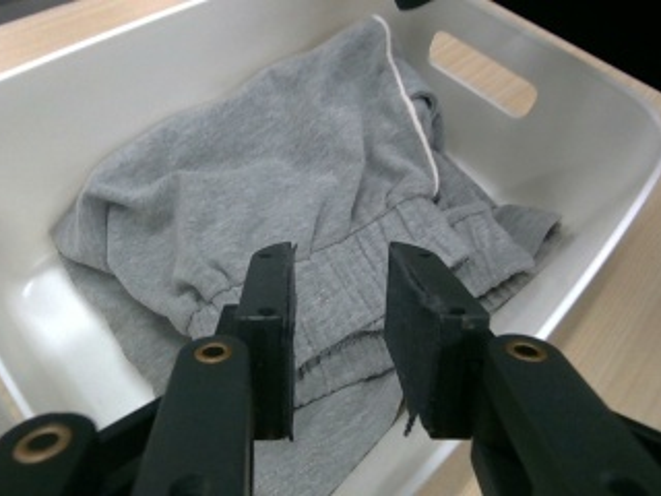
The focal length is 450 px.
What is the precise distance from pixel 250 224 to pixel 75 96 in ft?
0.318

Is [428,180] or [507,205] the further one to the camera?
[507,205]

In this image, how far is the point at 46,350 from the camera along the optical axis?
0.660 ft

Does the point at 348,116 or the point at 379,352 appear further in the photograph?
the point at 348,116

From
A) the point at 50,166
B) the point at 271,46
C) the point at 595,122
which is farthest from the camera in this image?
the point at 271,46

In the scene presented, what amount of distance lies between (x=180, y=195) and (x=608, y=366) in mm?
239

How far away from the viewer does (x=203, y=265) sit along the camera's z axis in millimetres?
191

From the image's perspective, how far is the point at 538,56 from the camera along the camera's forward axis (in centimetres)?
23.4

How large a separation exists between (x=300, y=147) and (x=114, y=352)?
14.2cm

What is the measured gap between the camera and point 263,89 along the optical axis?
0.250m

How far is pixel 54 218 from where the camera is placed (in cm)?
21.8

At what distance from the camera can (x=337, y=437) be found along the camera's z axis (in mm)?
184

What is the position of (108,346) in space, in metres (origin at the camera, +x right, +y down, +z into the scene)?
(-0.107, 0.047, 0.209)

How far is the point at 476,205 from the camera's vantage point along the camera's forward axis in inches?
9.10

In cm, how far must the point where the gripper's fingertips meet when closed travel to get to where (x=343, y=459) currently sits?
9.9

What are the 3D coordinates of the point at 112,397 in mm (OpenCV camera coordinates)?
(-99, 68, 197)

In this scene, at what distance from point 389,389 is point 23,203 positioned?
19.2 cm

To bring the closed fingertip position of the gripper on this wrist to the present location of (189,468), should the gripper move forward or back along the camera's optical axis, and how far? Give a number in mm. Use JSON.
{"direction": "back", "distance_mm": 66}

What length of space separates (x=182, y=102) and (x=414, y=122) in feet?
0.407

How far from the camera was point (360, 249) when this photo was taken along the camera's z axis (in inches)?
8.80

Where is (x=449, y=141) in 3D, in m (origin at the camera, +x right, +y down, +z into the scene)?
(0.077, -0.069, 0.297)

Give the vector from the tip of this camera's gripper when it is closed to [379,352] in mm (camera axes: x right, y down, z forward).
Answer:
(19, 42, 99)

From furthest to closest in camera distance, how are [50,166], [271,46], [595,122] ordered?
[271,46] > [595,122] > [50,166]

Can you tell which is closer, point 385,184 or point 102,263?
point 102,263

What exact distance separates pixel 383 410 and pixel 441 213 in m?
0.098

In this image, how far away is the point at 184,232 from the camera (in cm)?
19.9

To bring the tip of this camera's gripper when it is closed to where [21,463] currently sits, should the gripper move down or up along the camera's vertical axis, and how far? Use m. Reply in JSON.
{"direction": "down", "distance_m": 0.018}
